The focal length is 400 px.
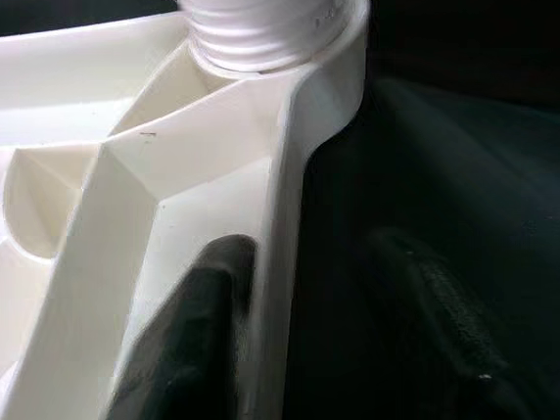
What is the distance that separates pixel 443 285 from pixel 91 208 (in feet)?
0.315

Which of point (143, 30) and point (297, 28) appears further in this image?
point (143, 30)

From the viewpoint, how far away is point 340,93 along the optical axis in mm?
121

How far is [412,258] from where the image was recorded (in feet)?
0.268

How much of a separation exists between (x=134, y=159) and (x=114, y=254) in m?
0.030

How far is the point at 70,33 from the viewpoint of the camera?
15.4 centimetres

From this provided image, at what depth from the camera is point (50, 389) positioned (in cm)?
8.6

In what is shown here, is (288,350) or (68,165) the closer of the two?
(288,350)

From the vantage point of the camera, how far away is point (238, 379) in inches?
2.65

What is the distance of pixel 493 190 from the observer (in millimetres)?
109

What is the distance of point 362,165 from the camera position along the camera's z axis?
0.408 ft

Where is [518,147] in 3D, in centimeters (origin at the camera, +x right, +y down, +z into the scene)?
(6.8, -1.8, 11.5)

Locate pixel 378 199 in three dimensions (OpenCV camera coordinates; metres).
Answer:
(0.028, -0.003, 0.115)

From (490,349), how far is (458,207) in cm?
5.6

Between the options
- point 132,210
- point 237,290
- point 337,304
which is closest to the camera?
point 237,290

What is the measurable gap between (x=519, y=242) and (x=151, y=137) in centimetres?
10.4

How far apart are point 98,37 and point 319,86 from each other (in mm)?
97

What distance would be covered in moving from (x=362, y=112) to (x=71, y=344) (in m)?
0.111

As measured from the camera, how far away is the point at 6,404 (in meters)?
0.078

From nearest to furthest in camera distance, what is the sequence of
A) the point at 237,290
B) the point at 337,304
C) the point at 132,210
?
the point at 237,290, the point at 337,304, the point at 132,210

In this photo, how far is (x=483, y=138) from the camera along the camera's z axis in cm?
11.9

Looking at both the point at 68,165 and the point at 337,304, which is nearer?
the point at 337,304

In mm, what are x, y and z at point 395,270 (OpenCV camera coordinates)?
(24, 13, 84)
